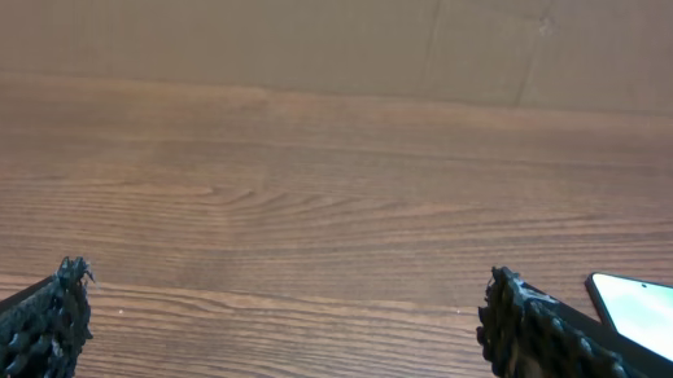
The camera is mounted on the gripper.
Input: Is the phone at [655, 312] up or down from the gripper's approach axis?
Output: down
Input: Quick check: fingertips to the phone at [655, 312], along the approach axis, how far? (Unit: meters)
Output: 0.141 m
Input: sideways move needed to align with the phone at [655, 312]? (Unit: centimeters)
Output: 25.6 cm to the right
